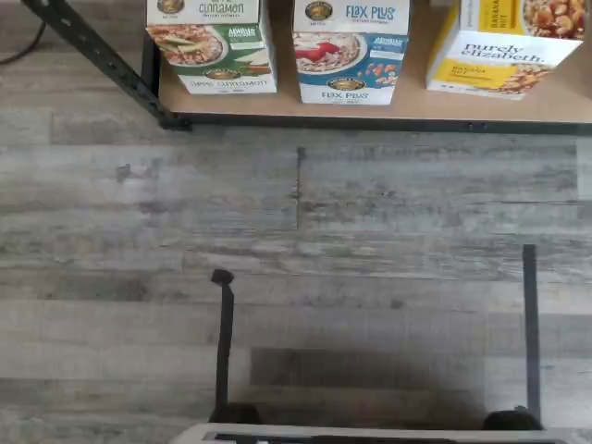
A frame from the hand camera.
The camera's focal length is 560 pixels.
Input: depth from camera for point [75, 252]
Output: 88.5cm.
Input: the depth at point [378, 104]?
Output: 77.9cm.
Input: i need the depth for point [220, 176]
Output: 87.9cm.
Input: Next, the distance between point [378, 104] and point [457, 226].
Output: 22.3cm.
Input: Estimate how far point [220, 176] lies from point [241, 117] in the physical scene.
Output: 10.5cm.
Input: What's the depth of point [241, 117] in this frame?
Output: 82.5cm.
